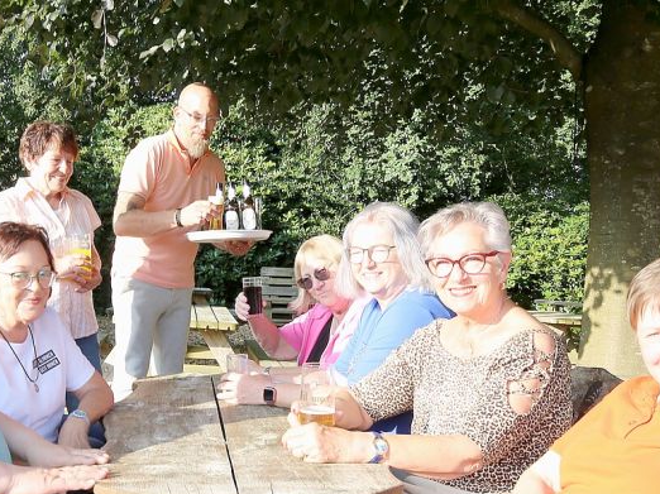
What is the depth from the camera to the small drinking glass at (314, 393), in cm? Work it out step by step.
Edges: (320, 367), (320, 424)
True size across the line of sight ~ 16.3 cm
Apparent size = 424 - 367 = 57 px
Focal length ~ 880 px
Depth = focal length * true size / apparent size = 880 * 16.3 / 57 = 251.6 cm
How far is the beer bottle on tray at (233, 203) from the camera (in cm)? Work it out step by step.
Edges: (229, 183), (232, 230)
True size across the line of sight ~ 22.6 cm
Apparent size = sqrt((232 - 229)**2 + (230 - 183)**2) = 47 px
Depth = focal length * true size / apparent size = 880 * 22.6 / 47 = 423.1 cm
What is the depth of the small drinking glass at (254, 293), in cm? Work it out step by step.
Edges: (251, 276), (254, 314)
True size across the line of sight ~ 18.1 cm
Apparent size = sqrt((254 - 251)**2 + (314 - 276)**2) = 38 px
Depth = focal length * true size / apparent size = 880 * 18.1 / 38 = 419.2 cm
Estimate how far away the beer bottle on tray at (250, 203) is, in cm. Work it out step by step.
Edges: (247, 180), (250, 230)
True size across the line of sight ~ 23.3 cm
Apparent size = sqrt((250 - 247)**2 + (230 - 180)**2) = 50 px
Depth = focal length * true size / apparent size = 880 * 23.3 / 50 = 410.1 cm
